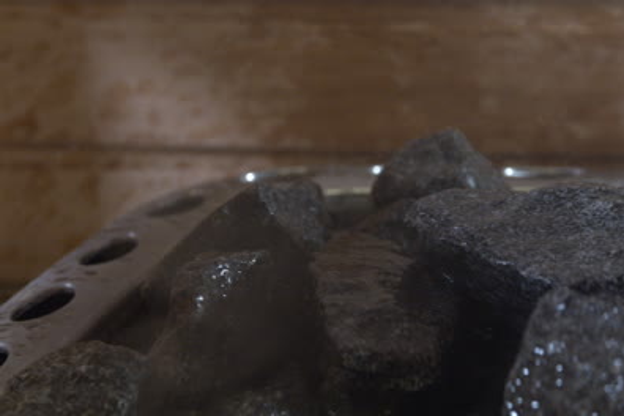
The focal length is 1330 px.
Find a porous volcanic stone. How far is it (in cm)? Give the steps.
Location: (435, 169)
Endpoints: (377, 178), (490, 163)
Apparent span = √((490 - 377)² + (178 - 163)²) = 114 px
True span ≈ 7.5 cm
Depth = focal length · true span / apparent span = 1330 · 7.5 / 114 = 87.5 cm
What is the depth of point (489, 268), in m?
0.673
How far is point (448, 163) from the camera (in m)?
0.863
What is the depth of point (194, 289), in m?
0.723
